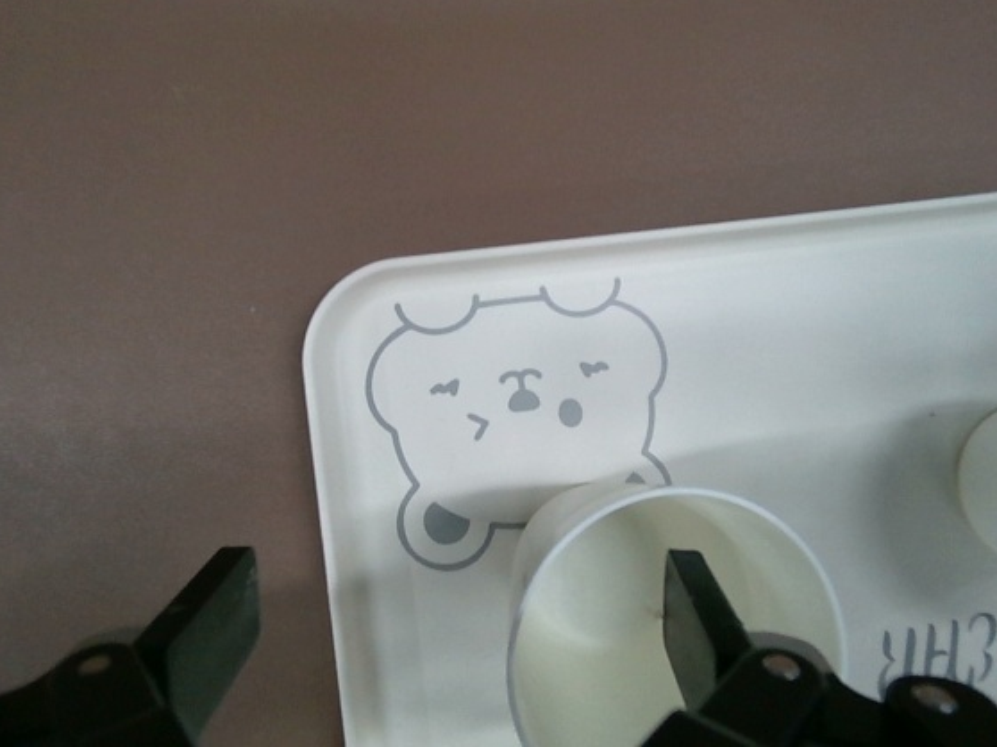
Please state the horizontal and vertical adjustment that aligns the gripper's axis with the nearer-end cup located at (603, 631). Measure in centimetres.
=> right: 4.3 centimeters, down: 4.5 centimeters
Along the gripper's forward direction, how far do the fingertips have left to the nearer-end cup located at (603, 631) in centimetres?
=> 6.2 centimeters
